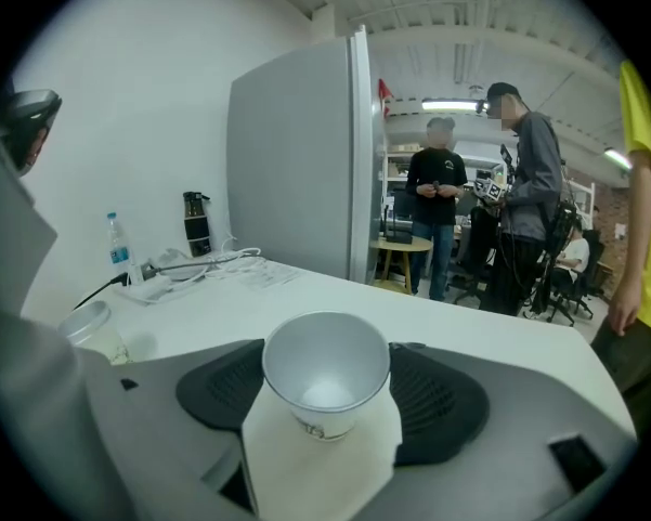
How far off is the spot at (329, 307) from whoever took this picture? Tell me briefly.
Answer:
0.29 m, roughly.
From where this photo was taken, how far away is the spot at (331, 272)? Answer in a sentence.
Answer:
The camera is 0.51 m from the spot at (331, 272).
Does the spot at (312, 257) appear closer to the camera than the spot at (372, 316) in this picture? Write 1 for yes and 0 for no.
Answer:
0
